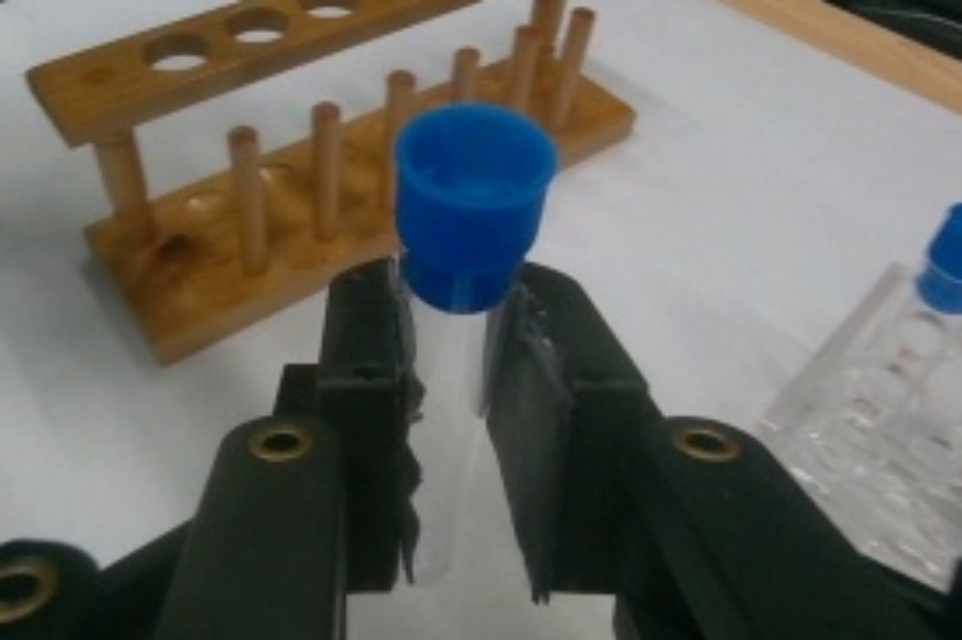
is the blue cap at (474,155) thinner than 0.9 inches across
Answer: Yep.
